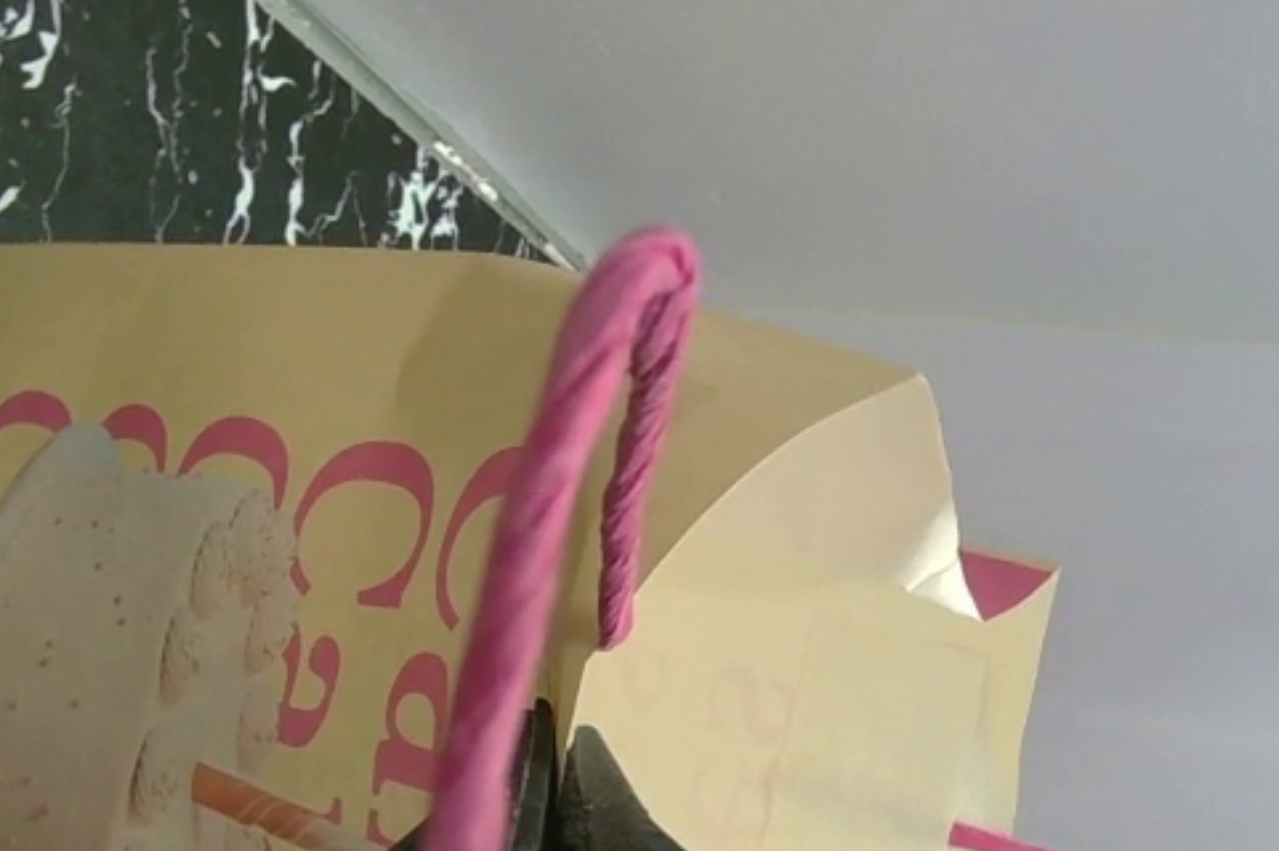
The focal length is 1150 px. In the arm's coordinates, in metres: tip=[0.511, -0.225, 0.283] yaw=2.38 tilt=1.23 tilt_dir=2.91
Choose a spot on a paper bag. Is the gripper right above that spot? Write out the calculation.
Paper bag: at (91, 716)
Spot straight below the gripper: (365, 695)
Offset right in the picture ≈ -0.002 m
Offset up in the picture ≈ -0.013 m
Picture right, in the arm's axes = (cos(yaw), sin(yaw)) = (cos(2.38), sin(2.38)) = (-0.724, 0.690)
Picture up, in the arm's axes = (-sin(yaw), cos(yaw)) = (-0.690, -0.724)
Move = offset right · picture right + offset up · picture up = -0.002 · (-0.724, 0.690) + (-0.013) · (-0.690, -0.724) = (0.010, 0.008) m
New position = tip + move = (0.511, -0.225) + (0.010, 0.008) = (0.521, -0.217) m
Length of the move = √(0.010² + 0.008²) = 0.013 m
Lined up (within 0.02 m)? 0.013 < 0.02, so yes
